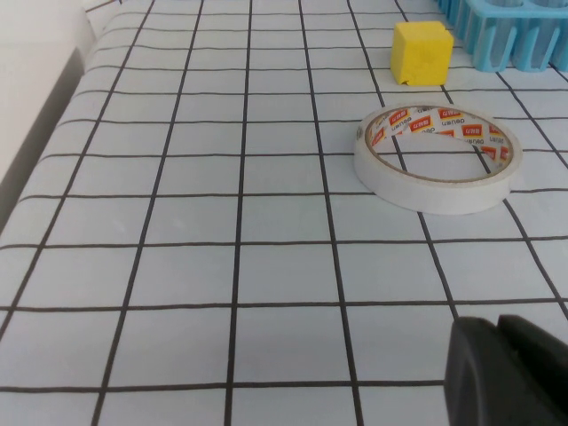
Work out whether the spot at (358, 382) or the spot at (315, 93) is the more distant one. the spot at (315, 93)
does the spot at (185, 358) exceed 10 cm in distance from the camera yep
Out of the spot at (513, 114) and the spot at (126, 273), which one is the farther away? the spot at (513, 114)
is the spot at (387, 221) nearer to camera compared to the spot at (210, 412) nope
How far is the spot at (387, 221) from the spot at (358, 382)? roughly 10.5 cm
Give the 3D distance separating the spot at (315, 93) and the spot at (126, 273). roughly 22.0 cm
